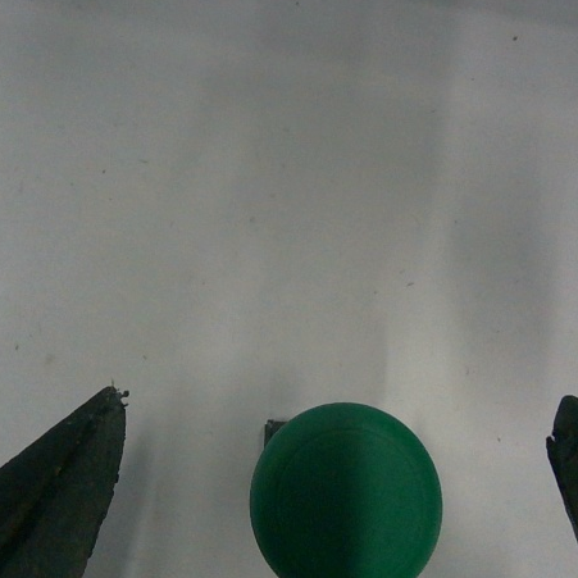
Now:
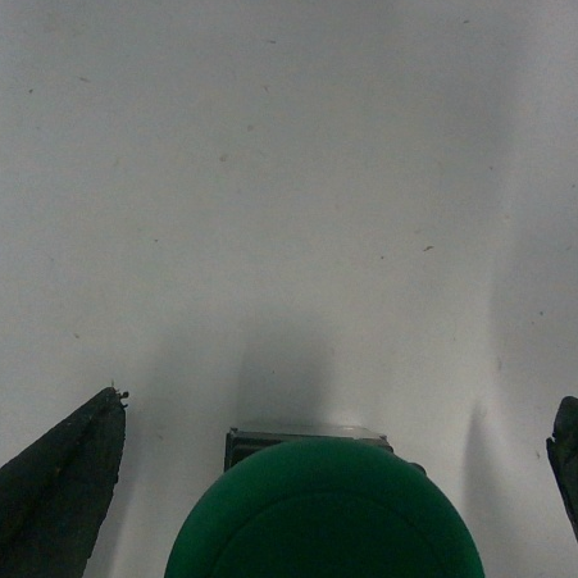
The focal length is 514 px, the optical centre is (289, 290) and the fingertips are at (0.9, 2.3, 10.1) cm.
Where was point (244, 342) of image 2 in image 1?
[272, 360]
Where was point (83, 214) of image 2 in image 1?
[147, 264]
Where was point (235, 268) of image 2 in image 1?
[264, 303]
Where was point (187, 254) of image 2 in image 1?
[227, 293]
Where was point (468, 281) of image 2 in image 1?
[441, 308]
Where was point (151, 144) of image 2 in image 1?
[197, 209]
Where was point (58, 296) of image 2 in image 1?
[129, 327]
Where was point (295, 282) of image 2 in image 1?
[309, 312]
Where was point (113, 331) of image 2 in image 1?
[172, 353]
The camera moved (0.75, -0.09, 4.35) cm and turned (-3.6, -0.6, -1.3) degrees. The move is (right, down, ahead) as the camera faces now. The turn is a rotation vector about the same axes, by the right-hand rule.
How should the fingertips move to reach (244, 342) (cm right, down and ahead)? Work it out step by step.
Same point in image 1: (272, 360)
Lens distortion: small
With the camera's turn undone = (272, 360) rotated by (3.6, 0.6, 1.3) degrees = (276, 327)
Shift in x = 276 - 244 = 32 px
Pixels from centre = 276 - 289 = -13 px
Depth = (focal length * move right - pixels from centre * move ahead) / shift = (514 * 0.75 - (-13) * 4.35) / 32 = (385.5 - (-56.55)) / 32 = 442.05 / 32 = 13.8 cm
Right of the camera = (x - centre x) * depth / focal length = (244 - 289) * 13.8 / 514 = -1.2 cm
Down from the camera = (y - centre y) * depth / focal length = (342 - 290) * 13.8 / 514 = 1.4 cm
From the fingertips = (right, down, depth) - fingertips = (-1.2, 1.4, 13.8) - (0.9, 2.3, 10.1) = (-2.1, -0.9, 3.7) cm
Would closing now pinch that exact spot? no
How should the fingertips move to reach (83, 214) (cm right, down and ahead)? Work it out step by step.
Same point in image 1: (147, 264)
Lens distortion: small
With the camera's turn undone = (147, 264) rotated by (3.6, 0.6, 1.3) degrees = (153, 228)
Shift in x = 153 - 83 = 70 px
Pixels from centre = 153 - 289 = -136 px
Depth = (focal length * move right - pixels from centre * move ahead) / shift = (514 * 0.75 - (-136) * 4.35) / 70 = (385.5 - (-591.6)) / 70 = 977.1 / 70 = 14.0 cm
Right of the camera = (x - centre x) * depth / focal length = (83 - 289) * 14.0 / 514 = -5.6 cm
Down from the camera = (y - centre y) * depth / focal length = (214 - 290) * 14.0 / 514 = -2.1 cm
From the fingertips = (right, down, depth) - fingertips = (-5.6, -2.1, 14.0) - (0.9, 2.3, 10.1) = (-6.5, -4.4, 3.9) cm
Would closing now pinch that exact spot? no
